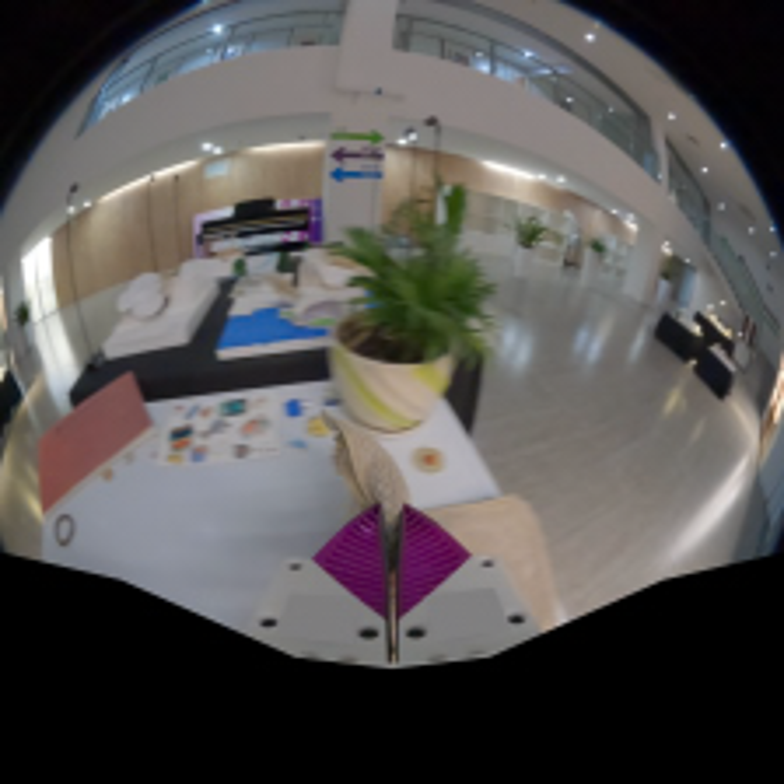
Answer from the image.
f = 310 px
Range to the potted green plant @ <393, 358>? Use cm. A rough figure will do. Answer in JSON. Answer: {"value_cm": 43}
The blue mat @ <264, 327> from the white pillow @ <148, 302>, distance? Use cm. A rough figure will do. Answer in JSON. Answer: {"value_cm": 42}
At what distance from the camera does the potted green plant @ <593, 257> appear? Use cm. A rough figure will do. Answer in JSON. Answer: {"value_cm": 483}
